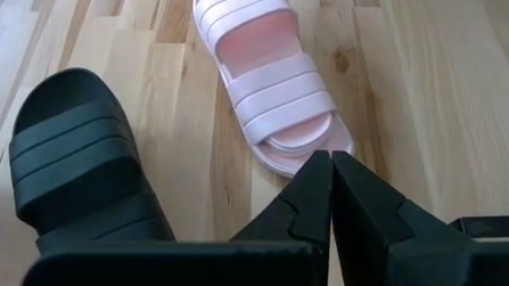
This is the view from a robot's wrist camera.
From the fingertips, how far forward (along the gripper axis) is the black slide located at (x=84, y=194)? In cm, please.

14.9 cm

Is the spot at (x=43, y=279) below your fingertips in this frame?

Yes

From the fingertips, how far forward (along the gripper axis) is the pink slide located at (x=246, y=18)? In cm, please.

28.5 cm

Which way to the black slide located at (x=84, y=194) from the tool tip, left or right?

Left

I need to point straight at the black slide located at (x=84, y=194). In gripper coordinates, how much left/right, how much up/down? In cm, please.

Left by 18.2 cm / down by 10.8 cm

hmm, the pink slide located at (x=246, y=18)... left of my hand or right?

Left

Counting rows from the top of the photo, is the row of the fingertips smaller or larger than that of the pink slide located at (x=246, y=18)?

Larger

